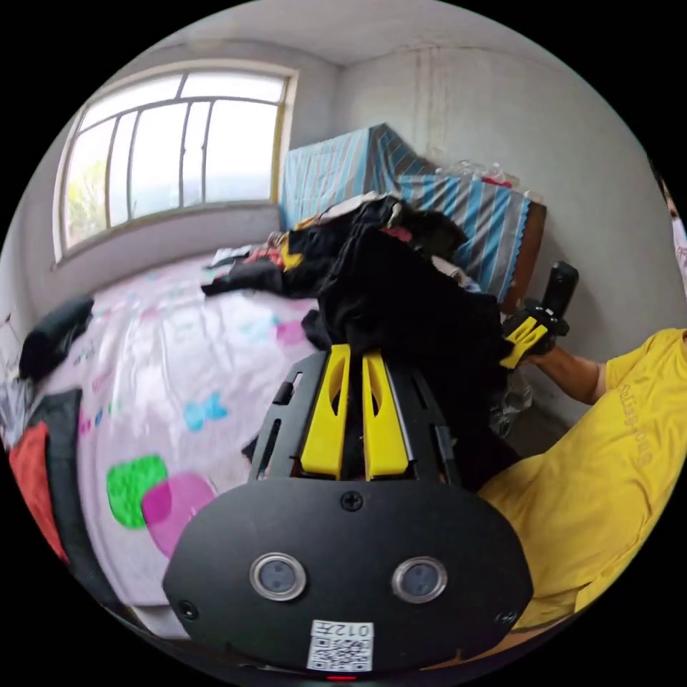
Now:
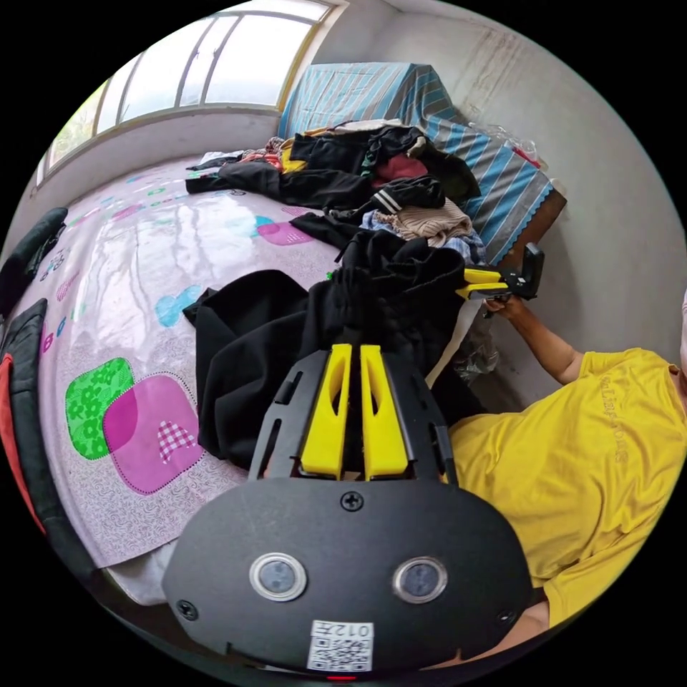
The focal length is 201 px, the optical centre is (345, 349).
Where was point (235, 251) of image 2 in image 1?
[252, 356]
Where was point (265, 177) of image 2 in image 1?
[269, 277]
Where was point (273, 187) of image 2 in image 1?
[277, 285]
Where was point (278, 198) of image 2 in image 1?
[285, 294]
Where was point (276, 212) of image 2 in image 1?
[285, 310]
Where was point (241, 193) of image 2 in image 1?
[252, 292]
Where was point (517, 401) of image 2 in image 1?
[563, 426]
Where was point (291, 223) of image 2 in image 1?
[299, 319]
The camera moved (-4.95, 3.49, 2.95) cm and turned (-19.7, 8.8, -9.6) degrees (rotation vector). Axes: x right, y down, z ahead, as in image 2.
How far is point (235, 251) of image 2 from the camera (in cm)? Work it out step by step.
In image 1: (252, 356)
Lens distortion: too large to triangulate
Estimated depth ~ 40.1 cm
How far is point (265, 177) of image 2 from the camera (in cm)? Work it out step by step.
In image 1: (269, 277)
Lens distortion: too large to triangulate
Estimated depth ~ 59.3 cm
